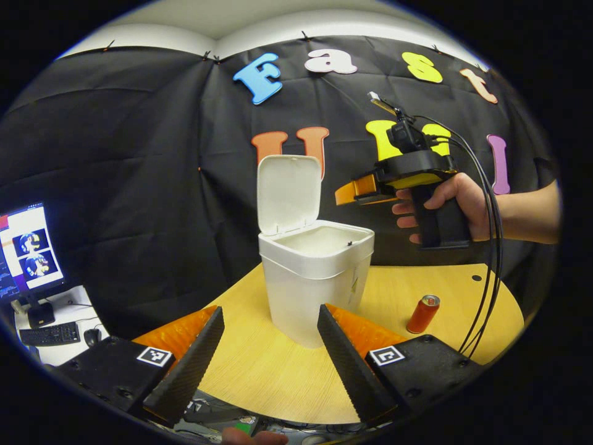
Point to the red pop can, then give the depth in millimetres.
422,314, 342 mm
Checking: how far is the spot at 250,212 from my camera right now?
818 mm
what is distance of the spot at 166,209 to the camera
704 mm
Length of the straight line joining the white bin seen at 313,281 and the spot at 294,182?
259 mm
